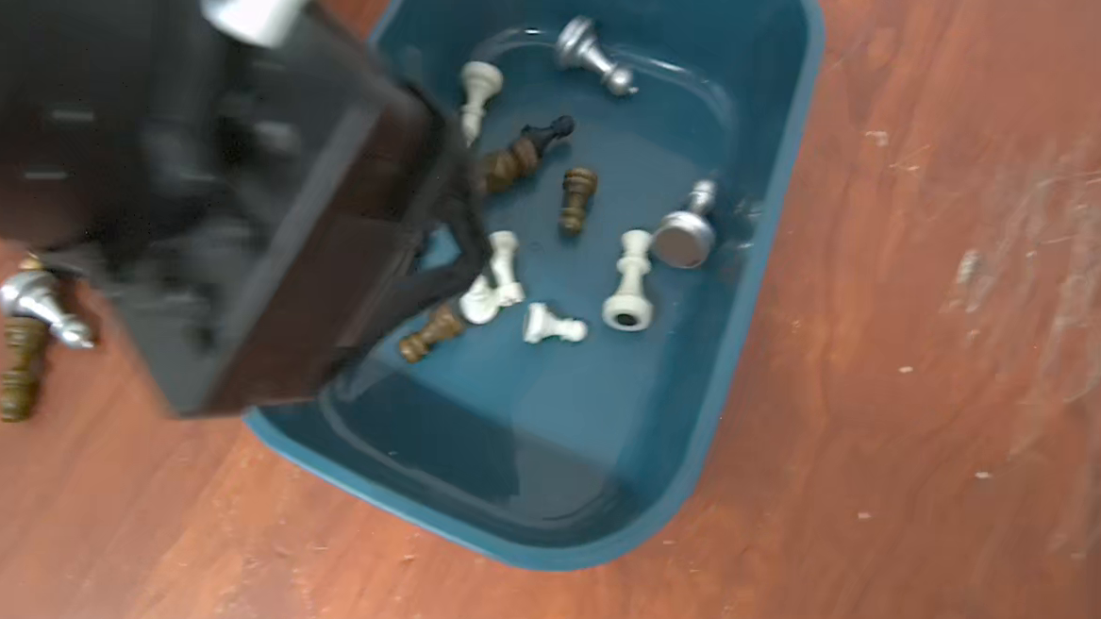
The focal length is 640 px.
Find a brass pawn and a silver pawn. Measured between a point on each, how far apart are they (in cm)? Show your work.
Brass pawn: pixel (446, 329), depth ≈ 26.9 cm
Silver pawn: pixel (578, 50), depth ≈ 30.1 cm
Offset in the image plane ≈ 13.7 cm
Depth offset = 30.1 - 26.9 = 3.2 cm
Distance = √(offset in the image plane² + depth offset²) = √(13.7² + 3.2²) = 14.1 cm
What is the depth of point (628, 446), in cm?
24.8
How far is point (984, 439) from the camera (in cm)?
24.0
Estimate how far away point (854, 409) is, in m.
0.25
